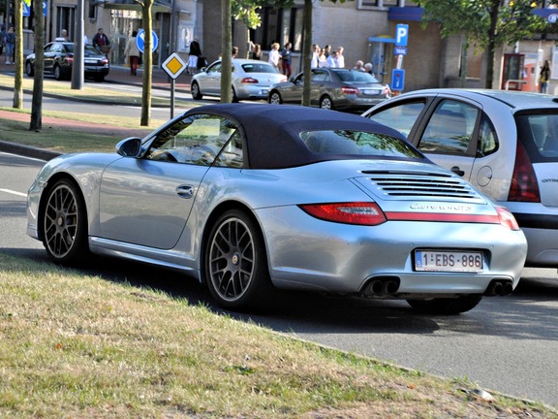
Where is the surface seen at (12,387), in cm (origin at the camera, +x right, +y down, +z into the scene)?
(-112, 74, 507)

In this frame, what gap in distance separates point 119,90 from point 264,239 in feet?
122

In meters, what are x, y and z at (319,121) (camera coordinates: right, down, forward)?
(0.28, -0.62, 8.49)

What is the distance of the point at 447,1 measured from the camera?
32.1 meters

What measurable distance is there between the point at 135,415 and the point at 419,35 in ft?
191

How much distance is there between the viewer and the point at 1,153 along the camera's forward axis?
20.0 metres

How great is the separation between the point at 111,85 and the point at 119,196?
40.2 m

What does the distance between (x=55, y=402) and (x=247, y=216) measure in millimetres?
3133

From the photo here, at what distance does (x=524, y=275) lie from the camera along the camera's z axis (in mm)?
10851

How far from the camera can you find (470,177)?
9.70 metres

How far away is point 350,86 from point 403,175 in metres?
28.5

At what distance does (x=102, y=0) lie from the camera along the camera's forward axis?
65.5 meters

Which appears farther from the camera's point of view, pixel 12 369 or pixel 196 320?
pixel 196 320

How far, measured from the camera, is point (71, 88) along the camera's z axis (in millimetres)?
41498

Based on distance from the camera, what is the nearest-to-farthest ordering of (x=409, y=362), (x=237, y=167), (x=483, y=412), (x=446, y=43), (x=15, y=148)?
(x=483, y=412), (x=409, y=362), (x=237, y=167), (x=15, y=148), (x=446, y=43)

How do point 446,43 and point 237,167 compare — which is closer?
point 237,167

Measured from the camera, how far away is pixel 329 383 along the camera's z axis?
553 cm

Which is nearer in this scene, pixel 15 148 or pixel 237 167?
pixel 237 167

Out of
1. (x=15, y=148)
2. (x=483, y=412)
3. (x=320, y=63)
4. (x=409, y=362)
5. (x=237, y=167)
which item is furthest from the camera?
(x=320, y=63)

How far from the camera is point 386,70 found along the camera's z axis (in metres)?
60.1

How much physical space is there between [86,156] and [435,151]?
2.94 m

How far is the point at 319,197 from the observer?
24.7 ft

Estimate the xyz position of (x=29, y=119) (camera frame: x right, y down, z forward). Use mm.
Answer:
(-5429, -1950, 26334)
